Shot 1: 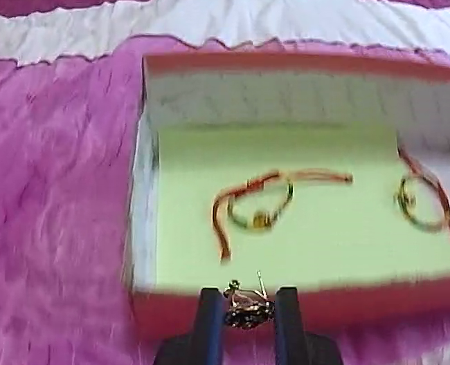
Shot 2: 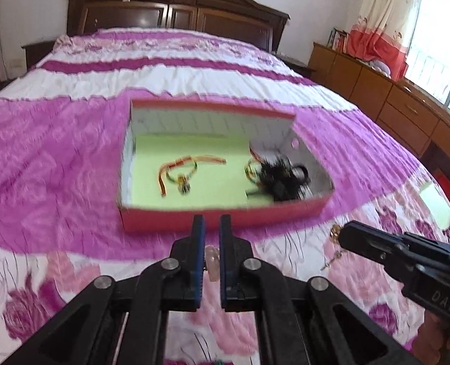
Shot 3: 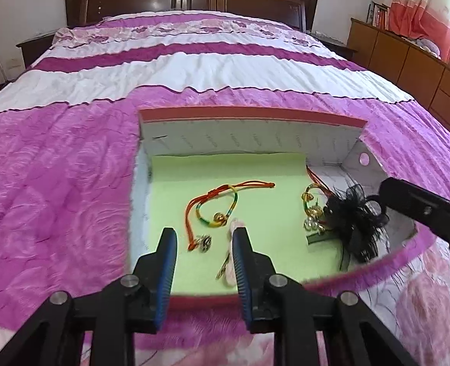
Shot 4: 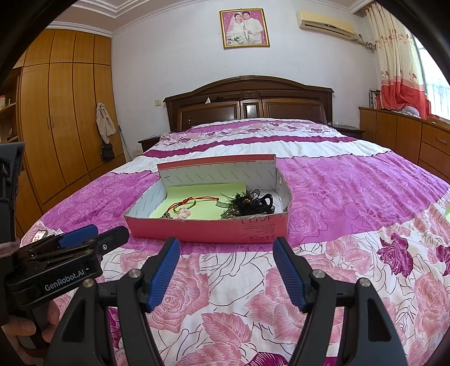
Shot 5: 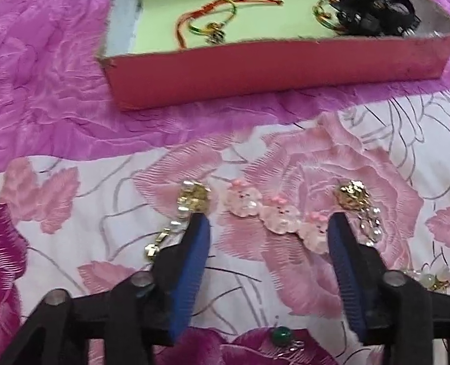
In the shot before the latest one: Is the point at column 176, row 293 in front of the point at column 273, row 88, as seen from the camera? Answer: Yes.
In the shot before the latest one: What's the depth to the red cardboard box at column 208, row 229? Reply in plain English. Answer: Maybe 236 millimetres.
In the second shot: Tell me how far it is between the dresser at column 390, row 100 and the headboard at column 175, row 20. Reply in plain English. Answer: That's roughly 1869 millimetres.
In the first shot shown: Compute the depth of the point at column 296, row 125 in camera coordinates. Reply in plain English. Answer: Estimated at 319 millimetres.
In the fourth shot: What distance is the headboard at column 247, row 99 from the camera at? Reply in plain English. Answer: Approximately 1744 millimetres.
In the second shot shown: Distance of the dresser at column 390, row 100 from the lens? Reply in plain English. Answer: Approximately 1267 millimetres.
